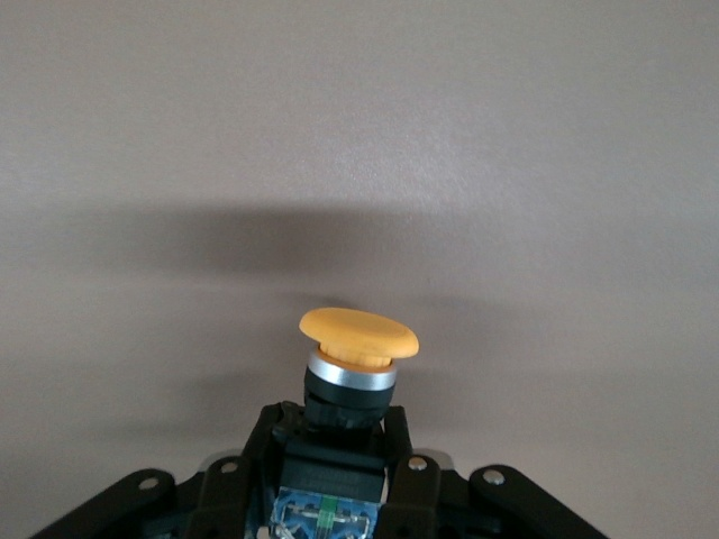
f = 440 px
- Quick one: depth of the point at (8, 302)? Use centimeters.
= 19.0
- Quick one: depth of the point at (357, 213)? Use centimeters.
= 18.9
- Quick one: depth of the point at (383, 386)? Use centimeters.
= 13.5
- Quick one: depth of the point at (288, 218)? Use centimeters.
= 18.9
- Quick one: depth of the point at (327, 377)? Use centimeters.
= 13.2
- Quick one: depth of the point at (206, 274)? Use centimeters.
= 19.1
